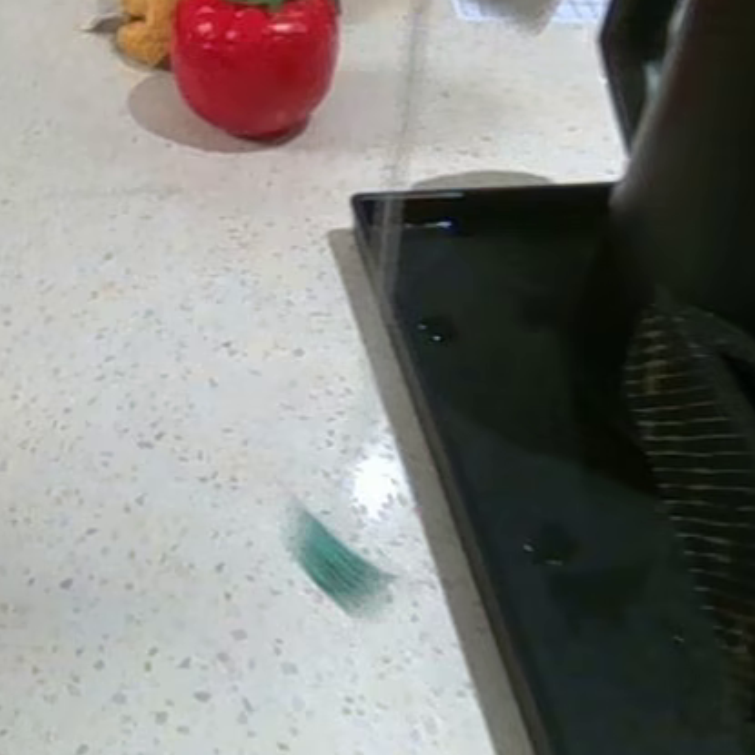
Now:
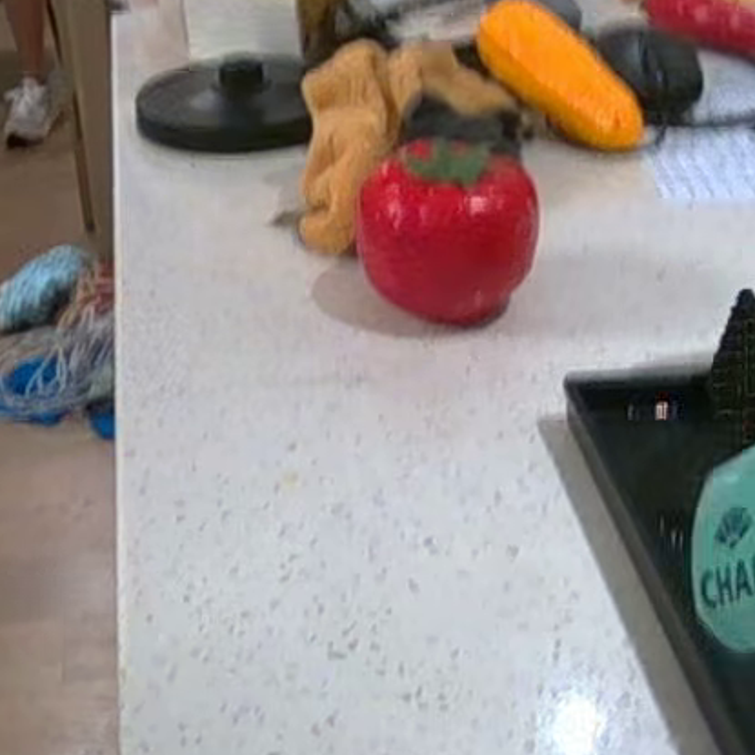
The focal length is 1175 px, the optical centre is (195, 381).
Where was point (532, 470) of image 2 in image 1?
[320, 280]
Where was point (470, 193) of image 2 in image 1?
[275, 19]
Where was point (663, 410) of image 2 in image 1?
[439, 227]
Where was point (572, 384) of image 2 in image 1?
[358, 201]
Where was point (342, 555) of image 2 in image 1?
[152, 357]
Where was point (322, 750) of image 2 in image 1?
[132, 525]
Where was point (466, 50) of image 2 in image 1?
out of view
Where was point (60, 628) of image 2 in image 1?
out of view
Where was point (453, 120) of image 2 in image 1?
out of view
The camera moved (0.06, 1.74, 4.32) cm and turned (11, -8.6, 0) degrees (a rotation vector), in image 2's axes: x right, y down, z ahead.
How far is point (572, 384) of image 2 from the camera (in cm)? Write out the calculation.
In image 1: (358, 201)
Lens distortion: small
Without the rotation = (358, 201) rotated by (-11, 8.6, 0) degrees = (541, 426)
Parallax in y = 426 - 384 = 42 px
Pixels from centre = 426 - 381 = 45 px
Depth = (focal length * move down - pixels from centre * move ahead) / parallax = (1175 * 1.74 - 45 * 4.32) / 42 = (2044.5 - 194.4) / 42 = 1850.1 / 42 = 44.0 cm
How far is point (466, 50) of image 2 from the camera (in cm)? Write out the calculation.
In image 1: out of view, so can't triangulate
Depth ≈ 73.0 cm
